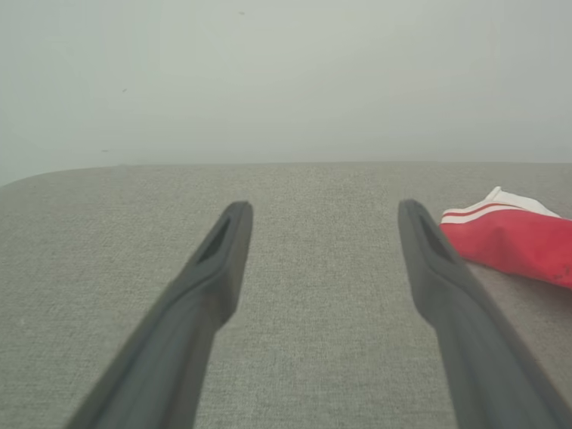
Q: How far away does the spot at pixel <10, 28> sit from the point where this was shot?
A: About 60.0 cm.
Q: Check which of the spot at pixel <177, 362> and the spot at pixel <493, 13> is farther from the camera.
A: The spot at pixel <493, 13>.
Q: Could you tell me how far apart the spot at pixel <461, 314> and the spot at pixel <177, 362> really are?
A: About 5.2 cm.
